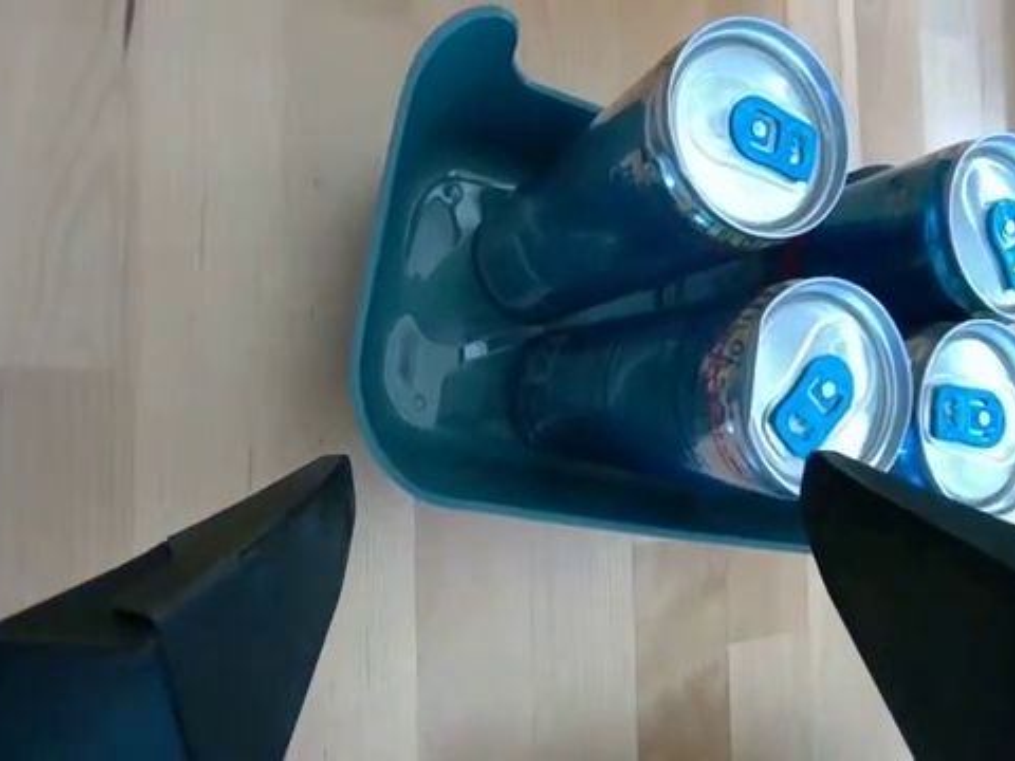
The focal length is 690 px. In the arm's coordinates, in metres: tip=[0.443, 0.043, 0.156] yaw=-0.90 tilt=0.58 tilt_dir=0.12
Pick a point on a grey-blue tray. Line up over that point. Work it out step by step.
Grey-blue tray: pixel (400, 402)
Where the gripper would land: (454, 481)
Error right in the picture: about -0.006 m
Error up in the picture: about 0.028 m
Picture right, in the arm's axes = (cos(yaw), sin(yaw)) = (cos(-0.90), sin(-0.90)) = (0.622, -0.783)
Picture up, in the arm's axes = (-sin(yaw), cos(yaw)) = (0.783, 0.622)
Move = error right * picture right + error up * picture up = -0.006 * (0.622, -0.783) + 0.028 * (0.783, 0.622) = (0.018, 0.022) m
Goal = tip + move = (0.443, 0.043) + (0.018, 0.022) = (0.461, 0.065) m
Length of the move = sqrt(0.018^2 + 0.022^2) = 0.028 m
Lined up to begin with (within 0.02 m)? 0.028 >= 0.02, so no
